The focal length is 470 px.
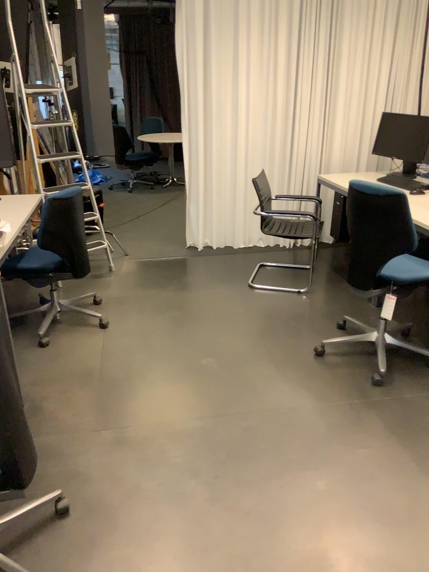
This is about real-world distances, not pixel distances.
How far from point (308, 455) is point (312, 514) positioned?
0.31 metres

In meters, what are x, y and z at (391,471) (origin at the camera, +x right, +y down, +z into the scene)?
(0.73, 0.79, 1.95)

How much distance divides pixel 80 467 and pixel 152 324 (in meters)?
1.30

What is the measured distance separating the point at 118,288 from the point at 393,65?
310 centimetres

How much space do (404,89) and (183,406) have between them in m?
3.55

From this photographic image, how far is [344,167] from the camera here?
14.7ft

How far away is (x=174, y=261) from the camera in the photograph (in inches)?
170

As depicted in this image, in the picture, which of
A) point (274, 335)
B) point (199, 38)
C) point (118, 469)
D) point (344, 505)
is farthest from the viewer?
point (199, 38)

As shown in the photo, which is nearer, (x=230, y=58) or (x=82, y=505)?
(x=82, y=505)

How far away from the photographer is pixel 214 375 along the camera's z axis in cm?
263

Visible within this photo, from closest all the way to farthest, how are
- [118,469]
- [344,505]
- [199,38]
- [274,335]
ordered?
[344,505] < [118,469] < [274,335] < [199,38]

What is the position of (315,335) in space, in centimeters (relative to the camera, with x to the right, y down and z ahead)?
(65, 36, 304)

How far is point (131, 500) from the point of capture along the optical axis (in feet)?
5.98

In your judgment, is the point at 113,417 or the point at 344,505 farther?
the point at 113,417

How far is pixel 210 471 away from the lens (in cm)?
197

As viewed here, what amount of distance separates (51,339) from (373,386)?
1935 mm

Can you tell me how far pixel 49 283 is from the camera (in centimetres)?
312

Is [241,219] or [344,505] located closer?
[344,505]

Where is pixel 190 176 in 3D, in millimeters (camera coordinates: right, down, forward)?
(-219, -956, 4387)

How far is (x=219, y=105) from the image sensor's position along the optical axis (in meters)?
4.14

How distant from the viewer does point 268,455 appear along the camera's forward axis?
80.6 inches

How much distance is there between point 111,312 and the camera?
333cm

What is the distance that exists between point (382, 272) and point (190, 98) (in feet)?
8.12
